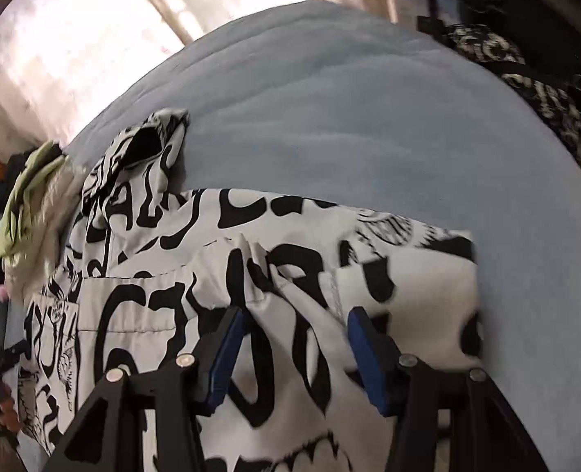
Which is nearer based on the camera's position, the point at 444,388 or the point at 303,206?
the point at 444,388

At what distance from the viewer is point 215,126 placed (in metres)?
0.297

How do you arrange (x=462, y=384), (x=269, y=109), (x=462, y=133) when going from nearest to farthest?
(x=462, y=384) < (x=462, y=133) < (x=269, y=109)

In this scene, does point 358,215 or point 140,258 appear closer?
point 358,215

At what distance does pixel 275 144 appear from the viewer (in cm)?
23.8

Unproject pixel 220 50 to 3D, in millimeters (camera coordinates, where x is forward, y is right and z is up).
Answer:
(499, -182, 480)

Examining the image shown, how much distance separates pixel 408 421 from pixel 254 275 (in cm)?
12.2

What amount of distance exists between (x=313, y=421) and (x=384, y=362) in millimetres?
66

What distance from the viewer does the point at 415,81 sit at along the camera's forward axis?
8.93 inches

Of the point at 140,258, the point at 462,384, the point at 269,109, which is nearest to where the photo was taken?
the point at 462,384

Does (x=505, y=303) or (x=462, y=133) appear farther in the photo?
(x=462, y=133)

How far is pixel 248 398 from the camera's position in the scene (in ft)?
0.385

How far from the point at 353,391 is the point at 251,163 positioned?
208mm

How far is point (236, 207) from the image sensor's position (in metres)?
0.206

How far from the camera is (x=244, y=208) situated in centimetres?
20.2

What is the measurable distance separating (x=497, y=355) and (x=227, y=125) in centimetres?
34.7

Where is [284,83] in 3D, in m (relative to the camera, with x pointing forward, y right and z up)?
(0.299, -0.009, 0.209)

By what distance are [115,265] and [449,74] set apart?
462 mm

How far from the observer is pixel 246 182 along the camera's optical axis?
223 mm

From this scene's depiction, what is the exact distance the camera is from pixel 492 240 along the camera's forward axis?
130 millimetres

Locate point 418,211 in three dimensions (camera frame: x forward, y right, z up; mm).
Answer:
(157, 88, 18)

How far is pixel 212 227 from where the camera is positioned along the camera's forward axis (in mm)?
207

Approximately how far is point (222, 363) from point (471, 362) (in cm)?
12.3
